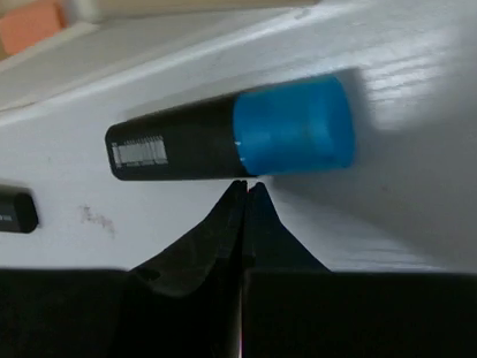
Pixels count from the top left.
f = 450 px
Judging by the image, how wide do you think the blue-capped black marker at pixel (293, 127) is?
2.5 cm
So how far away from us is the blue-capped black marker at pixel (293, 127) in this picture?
12.9 cm
